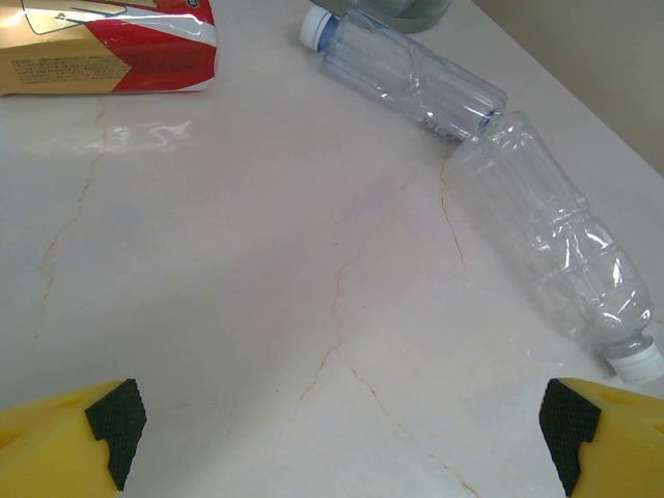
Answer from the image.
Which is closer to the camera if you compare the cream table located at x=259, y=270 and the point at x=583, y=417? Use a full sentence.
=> Of the cream table located at x=259, y=270 and the point at x=583, y=417, the one in front from the camera's view is the point at x=583, y=417.
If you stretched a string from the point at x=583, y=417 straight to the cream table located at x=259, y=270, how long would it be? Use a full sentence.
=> The Euclidean distance from the point at x=583, y=417 to the cream table located at x=259, y=270 measures 20.2 cm.
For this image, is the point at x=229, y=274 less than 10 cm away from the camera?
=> No
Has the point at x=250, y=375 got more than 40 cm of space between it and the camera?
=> No
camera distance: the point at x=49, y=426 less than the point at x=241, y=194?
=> Yes
